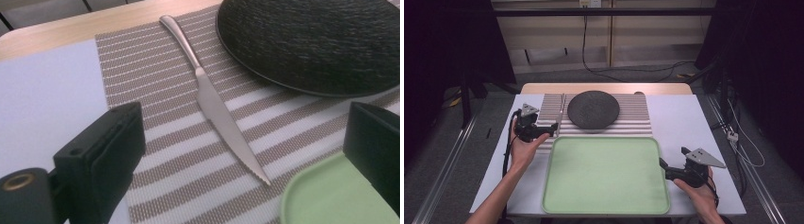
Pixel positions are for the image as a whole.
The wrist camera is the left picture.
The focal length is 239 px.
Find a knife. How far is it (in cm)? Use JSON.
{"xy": [213, 98], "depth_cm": 21.7}
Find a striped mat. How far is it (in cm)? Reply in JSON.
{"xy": [153, 76], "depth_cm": 23.6}
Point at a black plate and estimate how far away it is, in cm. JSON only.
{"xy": [317, 32], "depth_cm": 26.3}
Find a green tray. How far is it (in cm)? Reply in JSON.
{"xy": [344, 201], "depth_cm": 16.1}
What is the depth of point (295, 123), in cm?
20.2
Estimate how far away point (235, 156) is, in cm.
18.4
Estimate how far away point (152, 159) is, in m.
0.18
